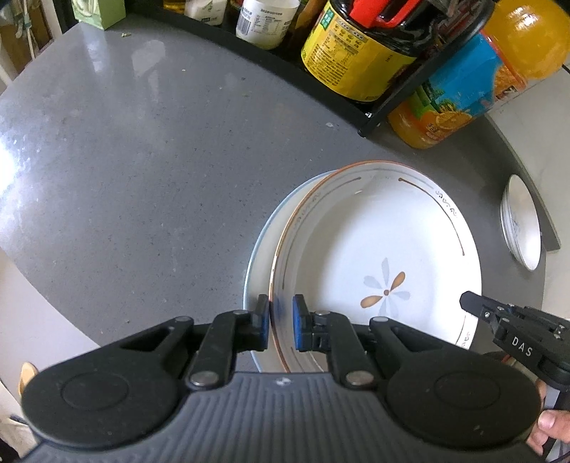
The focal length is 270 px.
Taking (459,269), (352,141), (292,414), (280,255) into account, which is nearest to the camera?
(292,414)

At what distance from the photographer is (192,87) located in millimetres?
209

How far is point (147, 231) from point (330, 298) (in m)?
0.144

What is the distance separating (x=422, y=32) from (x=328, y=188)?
157 mm

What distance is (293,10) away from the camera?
187 mm

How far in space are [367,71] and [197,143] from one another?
0.157 meters

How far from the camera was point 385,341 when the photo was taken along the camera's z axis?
0.249ft

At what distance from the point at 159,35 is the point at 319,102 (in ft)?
0.649

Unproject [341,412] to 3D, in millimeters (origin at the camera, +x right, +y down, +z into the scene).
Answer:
(12, 38, 47)

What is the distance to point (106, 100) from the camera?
18.1cm

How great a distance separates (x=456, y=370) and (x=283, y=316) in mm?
109

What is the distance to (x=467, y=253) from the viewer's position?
0.643 feet

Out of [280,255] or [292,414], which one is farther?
[280,255]

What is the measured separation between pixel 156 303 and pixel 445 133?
319 millimetres

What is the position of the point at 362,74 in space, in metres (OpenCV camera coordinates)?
(0.068, -0.140, 0.192)

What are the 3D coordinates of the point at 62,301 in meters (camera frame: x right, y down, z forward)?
(-0.173, 0.052, 0.148)

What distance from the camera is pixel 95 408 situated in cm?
3.8

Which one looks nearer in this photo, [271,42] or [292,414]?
[292,414]

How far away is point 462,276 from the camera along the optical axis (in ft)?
0.648

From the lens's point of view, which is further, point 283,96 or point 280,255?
point 283,96

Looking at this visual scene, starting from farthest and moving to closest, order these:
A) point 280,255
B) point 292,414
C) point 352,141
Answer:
point 352,141, point 280,255, point 292,414

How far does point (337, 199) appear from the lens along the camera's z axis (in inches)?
7.26

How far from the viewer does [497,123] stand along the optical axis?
0.306 metres
